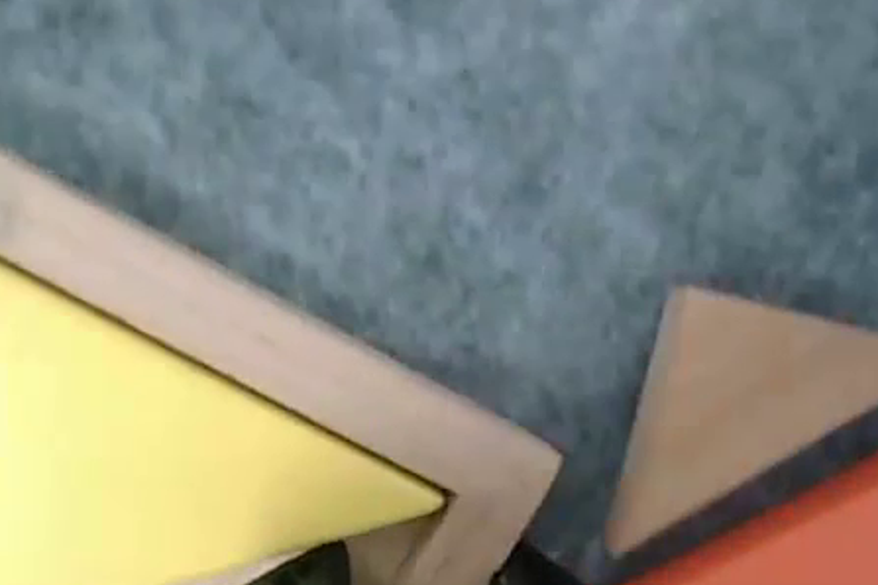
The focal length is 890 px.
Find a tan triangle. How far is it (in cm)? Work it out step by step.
Pixel: (739, 397)
Edge pixels: (675, 289), (777, 463)
Span in the image = √((777 - 675)² + (463 - 289)²) = 202 px
Actual span ≈ 2.6 cm
Distance = focal length × actual span / span in the image = 890 × 2.6 / 202 = 11.5 cm
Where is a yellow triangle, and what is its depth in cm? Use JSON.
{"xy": [54, 466], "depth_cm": 11.2}
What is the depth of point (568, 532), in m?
0.124
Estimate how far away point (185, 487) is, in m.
0.113
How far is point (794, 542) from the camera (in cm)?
11.5
